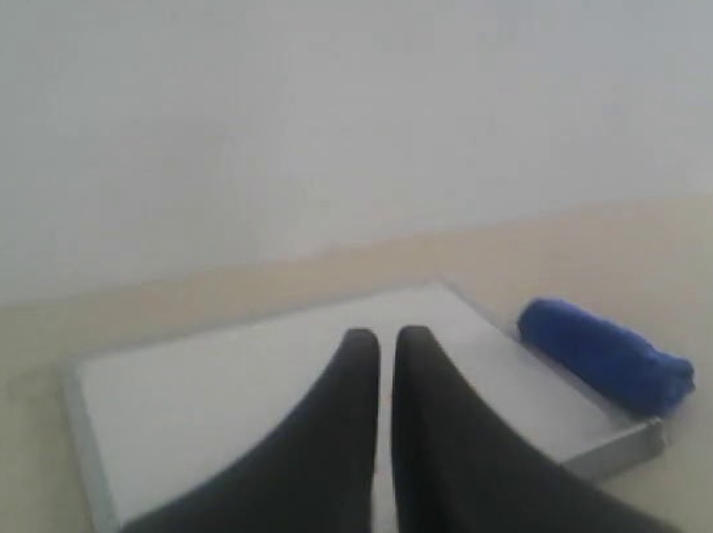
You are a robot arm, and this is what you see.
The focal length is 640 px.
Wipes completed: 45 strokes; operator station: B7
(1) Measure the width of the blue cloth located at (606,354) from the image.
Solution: 6.2 centimeters.
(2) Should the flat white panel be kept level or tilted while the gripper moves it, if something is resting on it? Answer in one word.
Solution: Level
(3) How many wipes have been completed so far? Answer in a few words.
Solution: 45 strokes
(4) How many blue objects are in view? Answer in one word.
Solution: One
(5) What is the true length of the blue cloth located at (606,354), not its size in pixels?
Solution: 16.6 centimeters.
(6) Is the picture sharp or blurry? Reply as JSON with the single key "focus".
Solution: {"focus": "blurry"}
